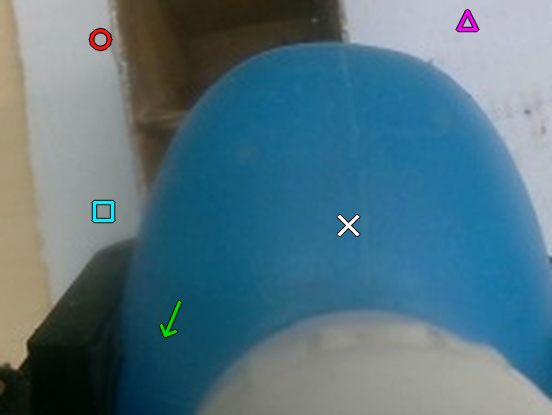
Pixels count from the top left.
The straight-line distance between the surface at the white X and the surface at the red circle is 16.7 in.
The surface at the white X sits 3.0 in from the camera.
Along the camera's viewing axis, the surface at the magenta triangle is 17.0 in out.
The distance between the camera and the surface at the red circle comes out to 17.8 in.
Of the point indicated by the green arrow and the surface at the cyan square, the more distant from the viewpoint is the surface at the cyan square.
